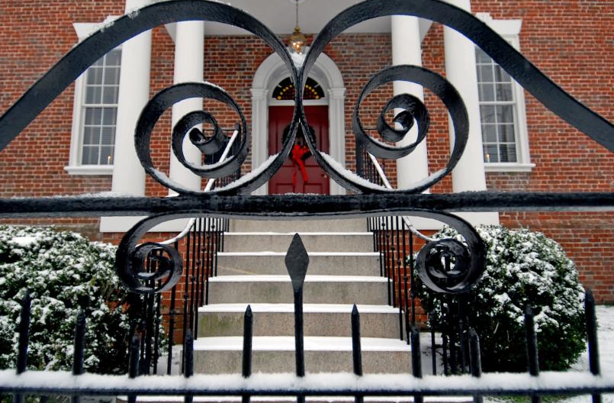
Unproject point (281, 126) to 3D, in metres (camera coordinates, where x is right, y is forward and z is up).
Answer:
(-0.56, 9.59, 1.67)

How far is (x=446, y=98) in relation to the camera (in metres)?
0.93

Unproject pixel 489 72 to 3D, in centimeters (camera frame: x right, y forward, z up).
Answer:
(386, 912, 274)

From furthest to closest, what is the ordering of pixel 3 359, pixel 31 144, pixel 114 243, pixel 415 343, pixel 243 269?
pixel 31 144
pixel 114 243
pixel 243 269
pixel 3 359
pixel 415 343

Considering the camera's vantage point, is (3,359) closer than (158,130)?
Yes

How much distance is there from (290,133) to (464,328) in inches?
82.1

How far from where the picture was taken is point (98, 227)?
7345mm

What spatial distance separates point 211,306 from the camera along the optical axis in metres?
4.03

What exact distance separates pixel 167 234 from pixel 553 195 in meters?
5.77

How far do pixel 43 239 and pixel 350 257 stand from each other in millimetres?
2946

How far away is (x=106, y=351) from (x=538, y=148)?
328 inches

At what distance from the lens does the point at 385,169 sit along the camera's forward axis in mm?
8403

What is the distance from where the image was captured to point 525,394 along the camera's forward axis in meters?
0.79

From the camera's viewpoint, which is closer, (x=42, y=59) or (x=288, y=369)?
(x=288, y=369)

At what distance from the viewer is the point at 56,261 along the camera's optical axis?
3.34m

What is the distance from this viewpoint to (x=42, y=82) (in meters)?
0.89

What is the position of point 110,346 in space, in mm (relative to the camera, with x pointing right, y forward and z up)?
(-1589, 3474, -1167)

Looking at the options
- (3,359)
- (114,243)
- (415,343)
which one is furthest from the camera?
(114,243)

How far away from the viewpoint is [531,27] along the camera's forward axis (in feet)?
29.1

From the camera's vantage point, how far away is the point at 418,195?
2.84 feet

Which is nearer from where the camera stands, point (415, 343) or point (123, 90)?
point (415, 343)

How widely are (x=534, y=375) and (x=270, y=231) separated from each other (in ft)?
17.5

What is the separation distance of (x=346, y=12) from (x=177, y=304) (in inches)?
220
